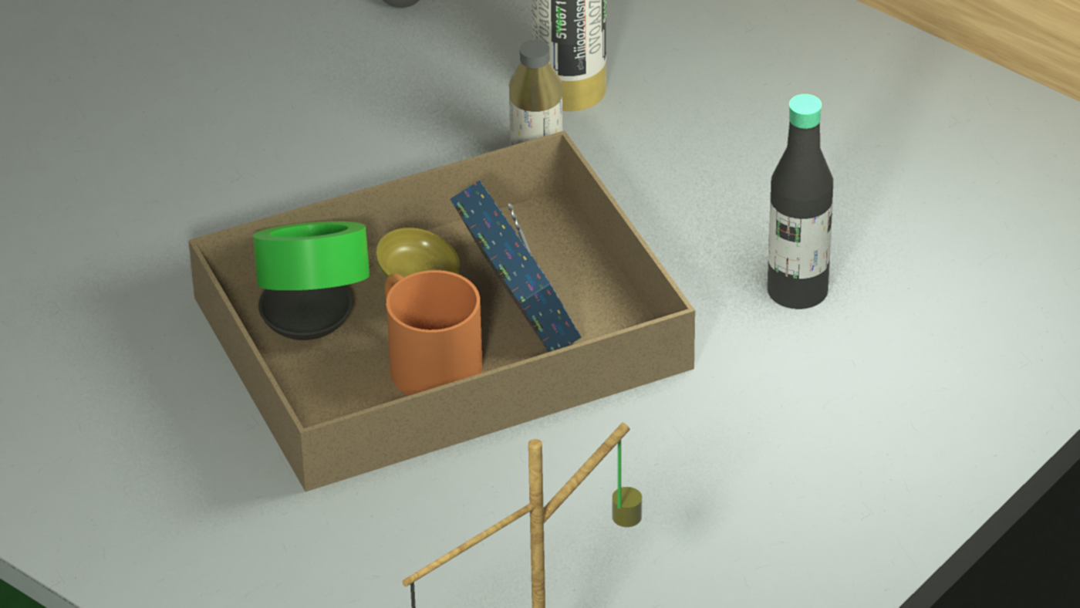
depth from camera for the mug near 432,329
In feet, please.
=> ~11.7 feet
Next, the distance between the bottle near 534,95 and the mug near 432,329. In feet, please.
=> ~0.9 feet
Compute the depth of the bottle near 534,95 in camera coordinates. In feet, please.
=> ~12.1 feet
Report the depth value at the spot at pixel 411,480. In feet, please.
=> ~11.3 feet
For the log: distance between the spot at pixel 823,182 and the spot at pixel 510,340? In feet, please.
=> ~1.1 feet
